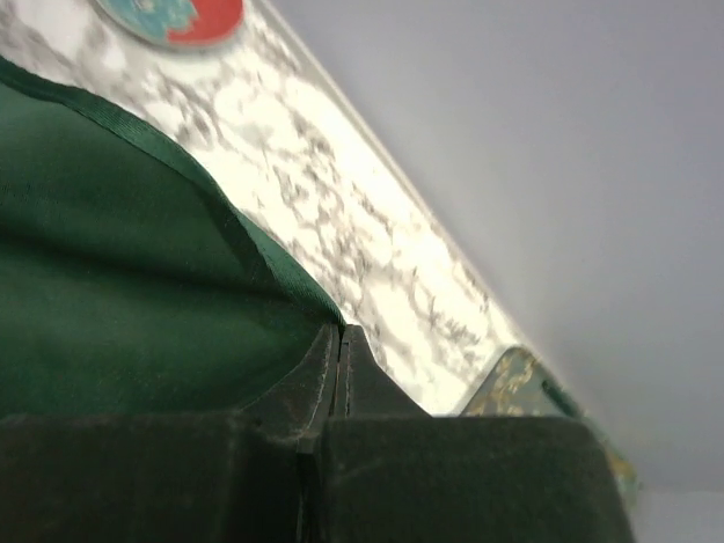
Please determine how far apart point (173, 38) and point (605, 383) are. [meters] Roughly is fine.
0.81
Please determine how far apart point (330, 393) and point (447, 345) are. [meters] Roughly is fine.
0.60
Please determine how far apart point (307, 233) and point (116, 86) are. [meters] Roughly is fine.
0.32
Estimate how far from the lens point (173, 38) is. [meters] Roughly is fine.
0.65
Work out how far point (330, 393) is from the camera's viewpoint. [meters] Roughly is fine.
0.09
